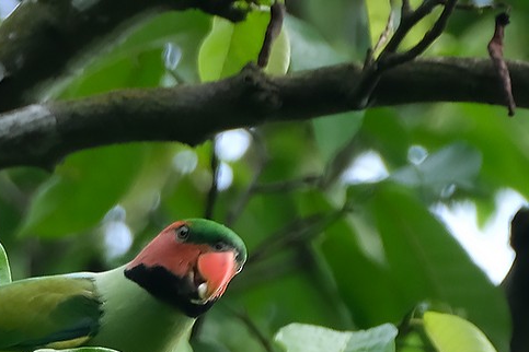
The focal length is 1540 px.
What's the camera's distance to the green parrot @ x=78, y=320? Round it. I'd estimate 32 in.
Could you estimate how far the bare twig @ x=499, y=60 is from the camera? Round it. Depth: 32 in.
Longest visible extent of the bare twig @ x=499, y=60? Round it. 2 in, roughly.
